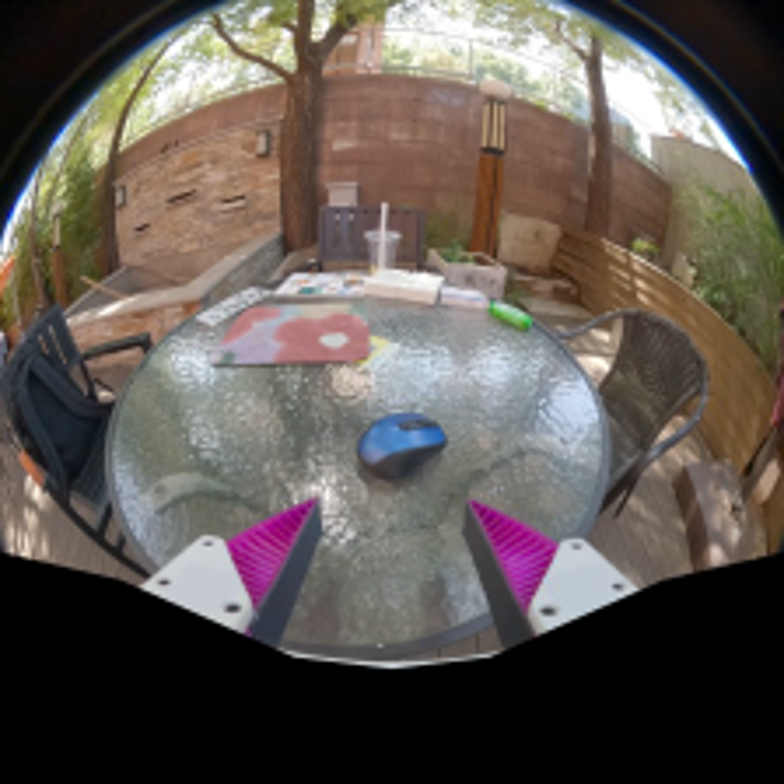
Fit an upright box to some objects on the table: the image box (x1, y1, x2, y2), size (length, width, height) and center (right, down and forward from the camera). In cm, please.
1. blue computer mouse: [357, 413, 448, 480]; [7.9, 5.2, 3.1]; [0.8, 5.3, 29.6] cm

